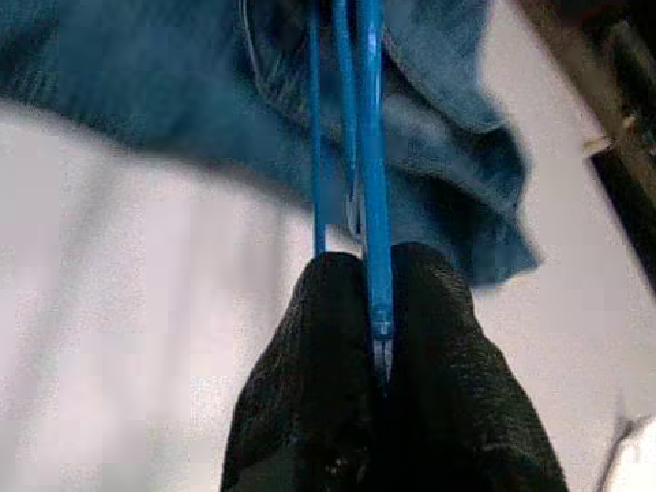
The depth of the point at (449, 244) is 31.9 centimeters.
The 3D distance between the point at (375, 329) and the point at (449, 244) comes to 25.4 centimeters.
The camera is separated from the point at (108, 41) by 20.1 centimeters.
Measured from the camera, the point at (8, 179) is 18.3 centimeters away.
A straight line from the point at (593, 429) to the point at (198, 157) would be 33.2 centimeters long.
